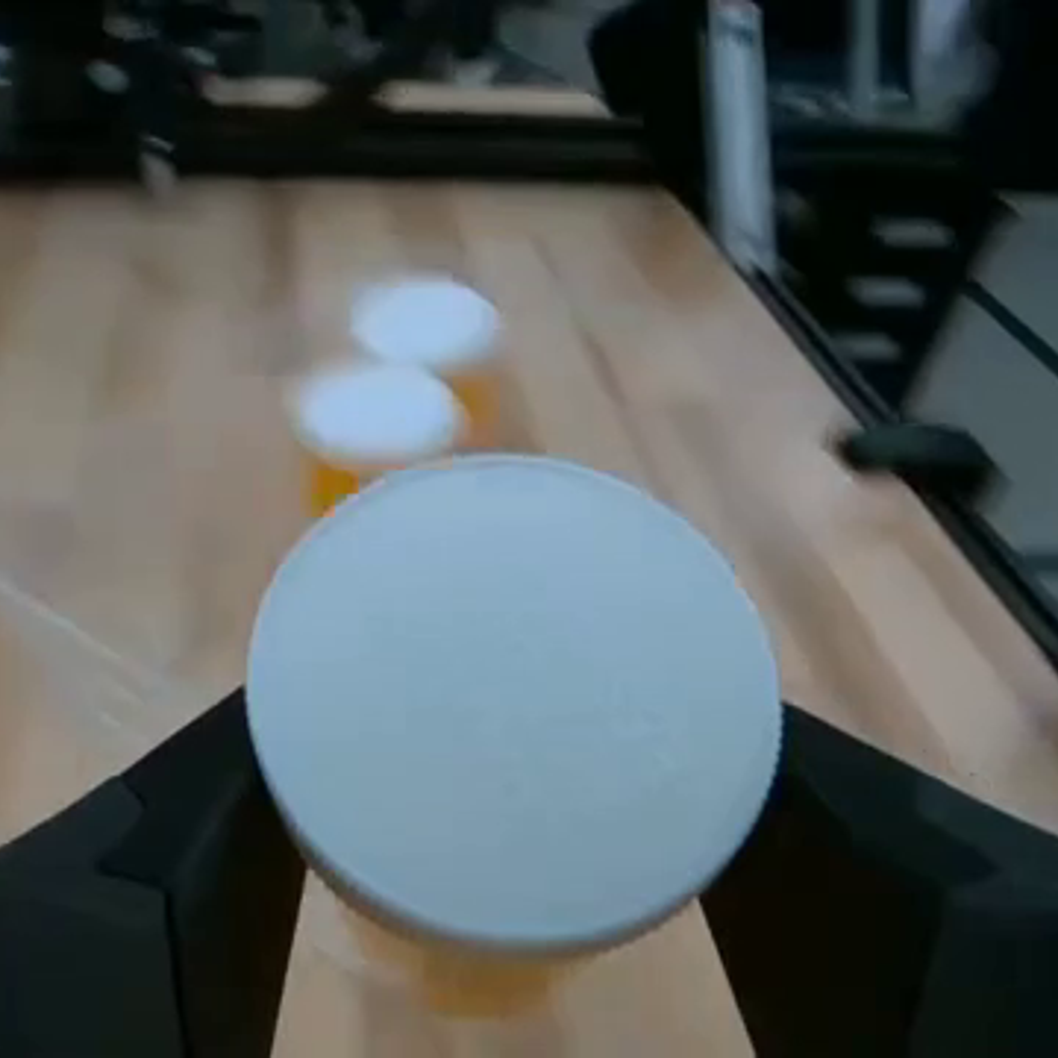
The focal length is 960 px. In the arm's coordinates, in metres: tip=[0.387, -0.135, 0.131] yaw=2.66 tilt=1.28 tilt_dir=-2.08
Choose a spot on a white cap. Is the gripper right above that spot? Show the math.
White cap: at (518, 718)
Going straight down, the gripper lands at: (501, 704)
Offset right in the picture ≈ -0.003 m
Offset up in the picture ≈ -0.022 m
Picture right, in the arm's axes = (cos(yaw), sin(yaw)) = (cos(2.66), sin(2.66)) = (-0.886, 0.463)
Picture up, in the arm's axes = (-sin(yaw), cos(yaw)) = (-0.463, -0.886)
Move = offset right × picture right + offset up × picture up = -0.003 × (-0.886, 0.463) + (-0.022) × (-0.463, -0.886) = (0.013, 0.018) m
Goal = tip + move = (0.387, -0.135) + (0.013, 0.018) = (0.400, -0.117) m
Distance to move = √(0.013² + 0.018²) = 0.022 m
Lined up (within 0.02 m)? 0.022 ≥ 0.02, so no
